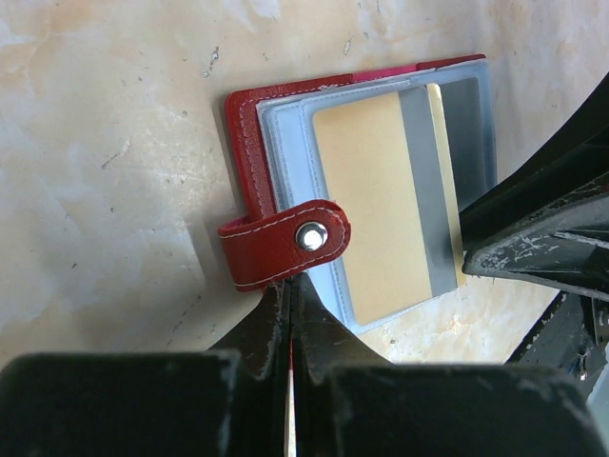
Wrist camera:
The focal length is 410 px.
Point column 429, row 341 nearer to the lens than point column 68, row 90? -> no
From the camera, how far is point column 361, row 228? -> 0.152 m
Tell me the distance between the camera and point column 520, row 241. -> 0.160 m
In this image, is point column 519, row 135 over 0.5 m away from the camera? -> no
what's the real distance point column 429, row 341 to point column 472, row 30 -> 0.168 m
If I'm looking through this camera, how far away is point column 472, row 30? -> 0.221 m
what is distance between point column 519, row 135 and point column 520, row 241 -> 0.134 m
